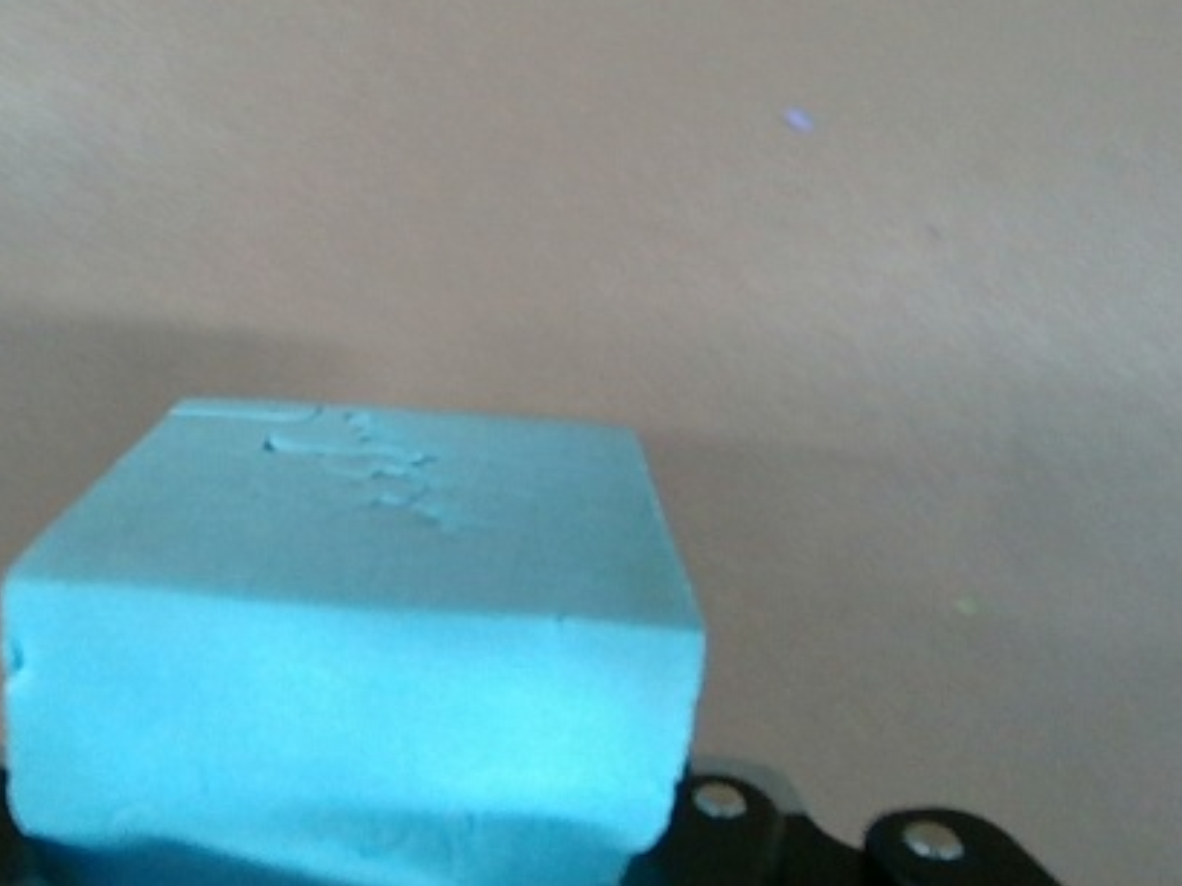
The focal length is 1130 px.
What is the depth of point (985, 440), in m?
0.252
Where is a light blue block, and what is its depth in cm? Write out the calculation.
Pixel: (378, 652)
Endpoints: (3, 627), (697, 693)
Size in pixels = √((697 − 3)² + (693 − 627)²) = 697 px
Actual size ≈ 6.1 cm
Depth = focal length × actual size / size in pixels = 1130 × 6.1 / 697 = 9.9 cm
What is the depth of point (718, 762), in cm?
25.6
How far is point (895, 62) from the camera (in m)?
0.248
